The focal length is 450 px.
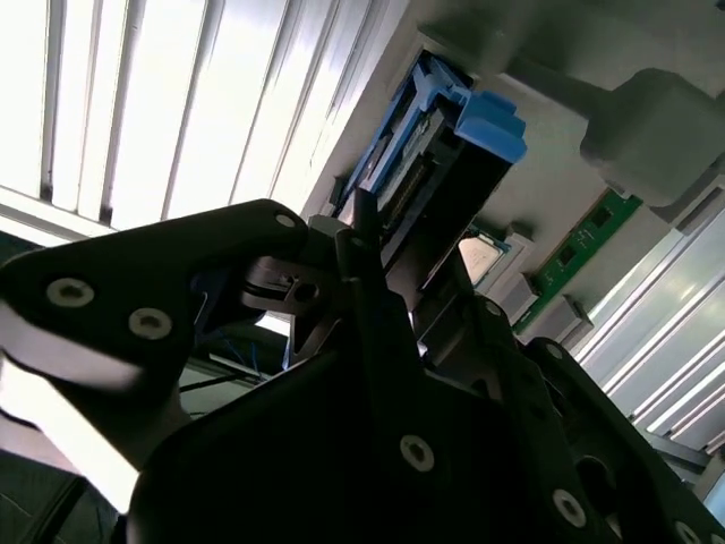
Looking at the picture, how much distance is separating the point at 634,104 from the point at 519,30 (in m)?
0.137

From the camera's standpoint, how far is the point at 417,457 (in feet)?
0.218

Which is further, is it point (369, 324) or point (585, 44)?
point (585, 44)

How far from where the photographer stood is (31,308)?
2.47 inches

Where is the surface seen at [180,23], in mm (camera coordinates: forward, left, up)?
(238, 97, 132)

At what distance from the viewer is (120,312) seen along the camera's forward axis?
6.9 centimetres

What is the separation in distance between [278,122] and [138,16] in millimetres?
90

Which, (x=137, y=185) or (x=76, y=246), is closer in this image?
(x=76, y=246)

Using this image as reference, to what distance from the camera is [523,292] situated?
0.957 ft

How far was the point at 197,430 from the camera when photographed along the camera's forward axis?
0.209ft

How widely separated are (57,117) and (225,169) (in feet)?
0.343

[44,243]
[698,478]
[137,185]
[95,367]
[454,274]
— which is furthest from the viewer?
[698,478]

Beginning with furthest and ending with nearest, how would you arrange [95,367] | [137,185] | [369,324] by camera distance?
[137,185]
[369,324]
[95,367]

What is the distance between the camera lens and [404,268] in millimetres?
140

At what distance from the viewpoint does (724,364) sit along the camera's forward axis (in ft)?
1.096

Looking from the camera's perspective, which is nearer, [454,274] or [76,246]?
[76,246]

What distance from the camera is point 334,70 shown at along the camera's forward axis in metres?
0.247

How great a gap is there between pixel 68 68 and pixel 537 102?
0.264m

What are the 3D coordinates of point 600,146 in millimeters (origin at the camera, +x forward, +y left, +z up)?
(122, -66, 34)

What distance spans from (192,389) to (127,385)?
1.231 m

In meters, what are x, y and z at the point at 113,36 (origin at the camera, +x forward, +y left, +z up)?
(0.243, 0.135, 0.127)

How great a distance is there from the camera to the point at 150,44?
0.802ft

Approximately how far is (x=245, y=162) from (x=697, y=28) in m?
0.252
